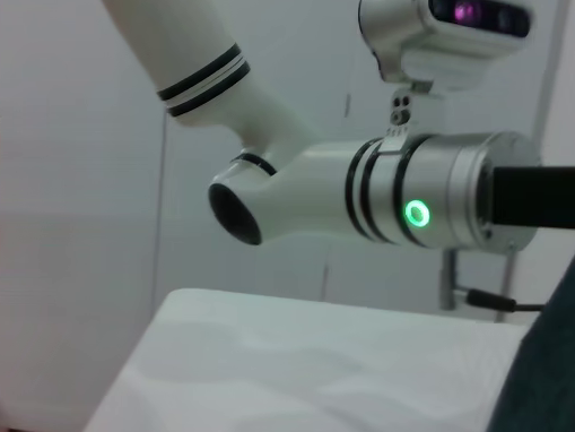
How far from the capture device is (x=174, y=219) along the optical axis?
1091mm

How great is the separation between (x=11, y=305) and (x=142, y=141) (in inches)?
14.71

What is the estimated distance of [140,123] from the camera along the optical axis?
1060 mm

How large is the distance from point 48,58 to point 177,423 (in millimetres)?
760

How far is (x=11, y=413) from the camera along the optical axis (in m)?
1.221

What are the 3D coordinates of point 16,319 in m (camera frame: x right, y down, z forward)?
(-0.459, 0.176, 1.175)

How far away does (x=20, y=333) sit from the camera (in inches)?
46.45

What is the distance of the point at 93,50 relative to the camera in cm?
103.9

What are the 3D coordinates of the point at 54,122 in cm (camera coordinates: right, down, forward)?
(-35.9, -14.4, 107.6)

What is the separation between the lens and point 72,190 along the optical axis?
1102 millimetres

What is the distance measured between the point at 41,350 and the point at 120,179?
0.341 meters

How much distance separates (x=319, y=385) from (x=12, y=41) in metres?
0.787

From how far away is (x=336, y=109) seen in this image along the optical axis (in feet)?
3.317

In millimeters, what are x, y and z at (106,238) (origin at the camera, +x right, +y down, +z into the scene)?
(-292, 36, 1114)

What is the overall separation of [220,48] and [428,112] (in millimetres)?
129

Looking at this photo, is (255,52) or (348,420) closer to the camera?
(348,420)

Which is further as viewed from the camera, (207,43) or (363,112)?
(363,112)

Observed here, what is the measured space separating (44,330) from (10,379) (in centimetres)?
11.8

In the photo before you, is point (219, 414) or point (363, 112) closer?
point (219, 414)

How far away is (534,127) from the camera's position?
99.0cm

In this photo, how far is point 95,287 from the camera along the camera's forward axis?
3.739 feet
